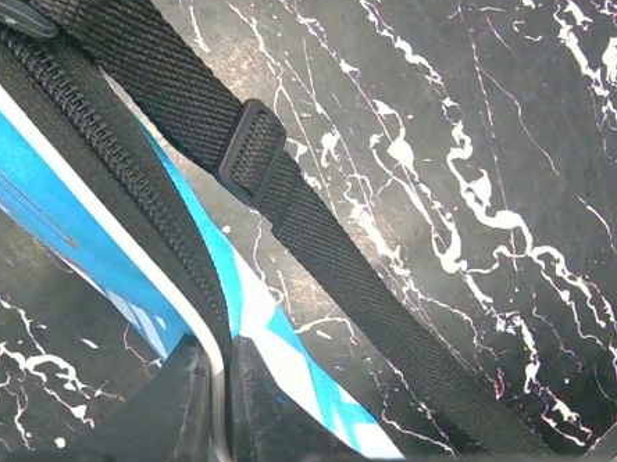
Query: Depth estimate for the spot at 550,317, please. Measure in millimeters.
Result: ~431 millimeters
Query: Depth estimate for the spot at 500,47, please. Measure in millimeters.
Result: ~417 millimeters
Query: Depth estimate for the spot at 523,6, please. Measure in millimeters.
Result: ~422 millimeters
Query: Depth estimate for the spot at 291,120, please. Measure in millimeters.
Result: ~367 millimeters
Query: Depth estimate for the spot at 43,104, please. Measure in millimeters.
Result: ~92 millimeters
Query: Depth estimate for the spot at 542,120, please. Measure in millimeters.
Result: ~428 millimeters
